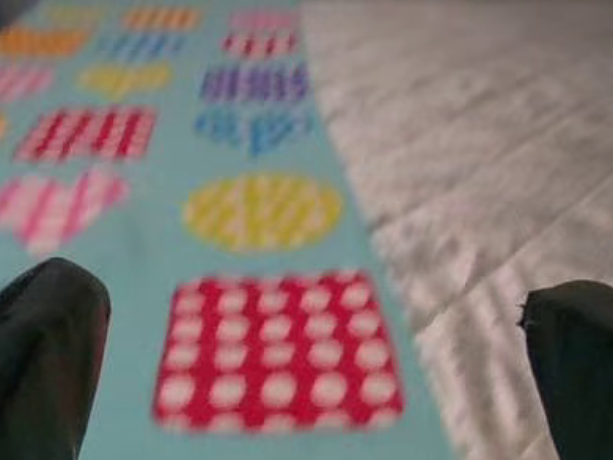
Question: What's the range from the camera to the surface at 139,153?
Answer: Approximately 620 millimeters

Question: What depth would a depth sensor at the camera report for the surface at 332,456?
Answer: Approximately 307 millimeters

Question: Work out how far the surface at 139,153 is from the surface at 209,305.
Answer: Approximately 266 millimeters

